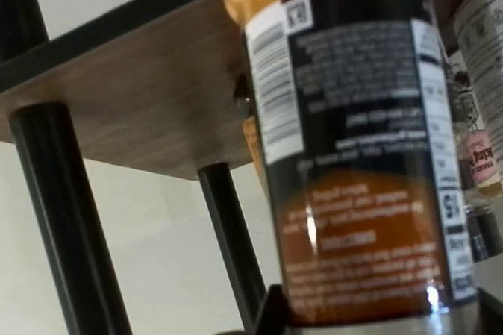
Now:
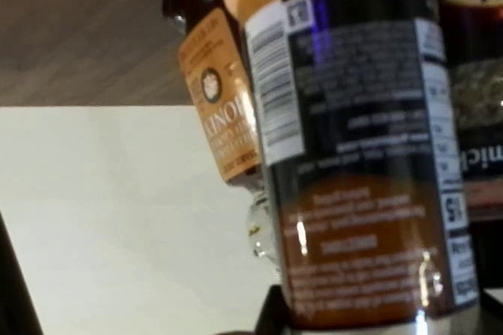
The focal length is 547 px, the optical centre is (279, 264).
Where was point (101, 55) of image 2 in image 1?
[150, 124]
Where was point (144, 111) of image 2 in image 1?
hidden
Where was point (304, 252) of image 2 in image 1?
moved
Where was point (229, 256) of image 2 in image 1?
[144, 321]
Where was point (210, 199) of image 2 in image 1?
[129, 269]
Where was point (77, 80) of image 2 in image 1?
[118, 141]
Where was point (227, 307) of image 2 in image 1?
out of view
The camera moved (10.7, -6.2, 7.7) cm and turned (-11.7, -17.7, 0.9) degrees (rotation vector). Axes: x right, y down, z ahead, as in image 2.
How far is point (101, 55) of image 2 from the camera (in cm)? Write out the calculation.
Same point in image 1: (150, 124)
Lens distortion: small
With the camera's turn undone = (150, 124) rotated by (11.7, 17.7, -0.9) degrees = (316, 2)
Shift in x = 316 - 101 = 215 px
Pixels from centre = 316 - 279 = 37 px
Depth = (focal length * move right - pixels from centre * move ahead) / shift = (547 * 10.7 - 37 * 7.7) / 215 = (5852.9 - 284.9) / 215 = 5568 / 215 = 25.9 cm
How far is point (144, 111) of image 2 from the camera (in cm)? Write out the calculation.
Same point in image 1: hidden, so can't triangulate
Depth by eye: about 63.7 cm
